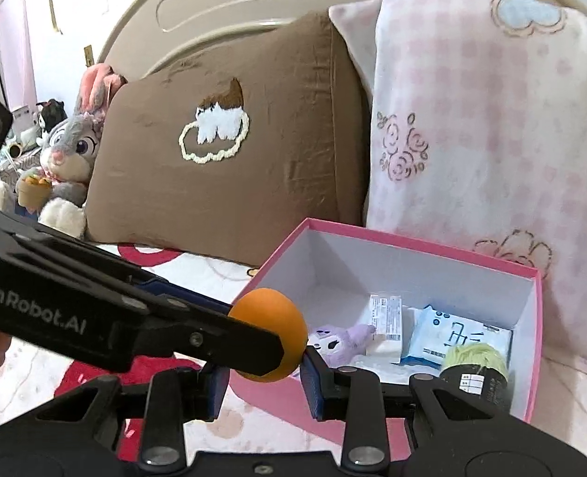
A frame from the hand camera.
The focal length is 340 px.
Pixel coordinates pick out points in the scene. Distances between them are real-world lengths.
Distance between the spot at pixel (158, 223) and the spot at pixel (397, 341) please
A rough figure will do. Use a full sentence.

The straight-line distance between the spot at pixel (158, 223) and the spot at pixel (397, 341) is 44 centimeters.

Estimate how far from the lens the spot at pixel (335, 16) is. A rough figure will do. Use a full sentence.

The spot at pixel (335, 16) has a depth from the camera of 35 centimeters.

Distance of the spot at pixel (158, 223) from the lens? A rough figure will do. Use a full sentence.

The spot at pixel (158, 223) appears at a camera distance of 59 centimeters.

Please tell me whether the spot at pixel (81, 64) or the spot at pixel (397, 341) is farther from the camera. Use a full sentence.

Of the spot at pixel (81, 64) and the spot at pixel (397, 341), the one farther from the camera is the spot at pixel (81, 64).

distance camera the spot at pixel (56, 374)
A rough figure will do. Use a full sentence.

The estimated depth of the spot at pixel (56, 374) from the camera is 40 centimeters.

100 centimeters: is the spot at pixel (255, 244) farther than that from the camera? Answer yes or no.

No

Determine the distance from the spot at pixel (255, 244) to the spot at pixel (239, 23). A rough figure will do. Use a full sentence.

Between the spot at pixel (255, 244) and the spot at pixel (239, 23), the distance is 37 centimeters.

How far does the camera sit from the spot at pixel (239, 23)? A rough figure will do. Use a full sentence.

By my estimate, the spot at pixel (239, 23) is 50 centimeters from the camera.

